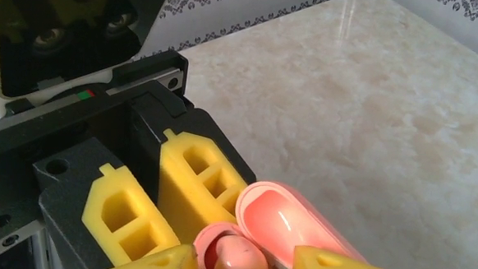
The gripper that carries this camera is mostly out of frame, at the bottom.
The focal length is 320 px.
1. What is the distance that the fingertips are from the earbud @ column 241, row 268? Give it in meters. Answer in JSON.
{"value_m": 0.003}
